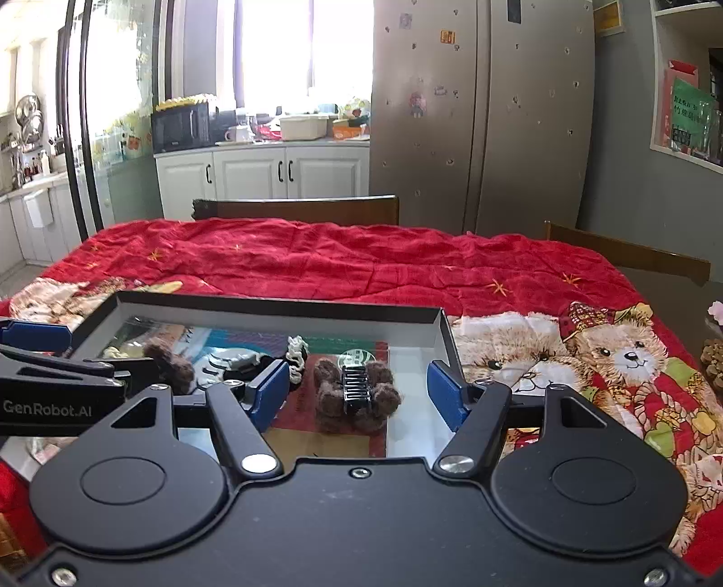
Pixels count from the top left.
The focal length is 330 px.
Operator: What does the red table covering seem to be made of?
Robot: Soft fabric
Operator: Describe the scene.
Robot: A dark gripper with blue-tipped fingers faces a table covered with a festive, bear-patterned cloth. A shallow tray on the table holds fluffy brown items and other small things. Behind it are a kitchen counter with white cabinets, a bright window and a tall grey-brown double-door unit.
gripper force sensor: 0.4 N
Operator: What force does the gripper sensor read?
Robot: 0.4 N
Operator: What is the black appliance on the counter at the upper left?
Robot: It looks like a microwave oven.
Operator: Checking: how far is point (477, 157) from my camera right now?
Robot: 117.6 centimeters.
